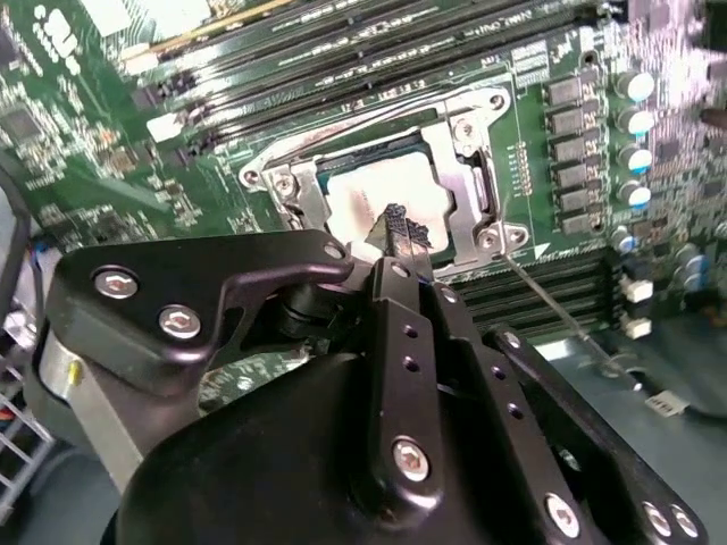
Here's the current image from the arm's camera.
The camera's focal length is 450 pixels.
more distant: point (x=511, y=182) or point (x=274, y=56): point (x=511, y=182)
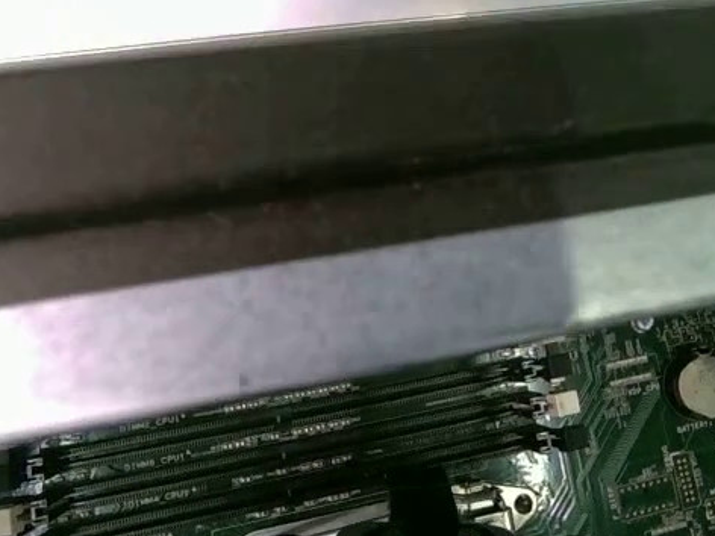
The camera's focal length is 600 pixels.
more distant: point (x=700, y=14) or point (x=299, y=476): point (x=299, y=476)
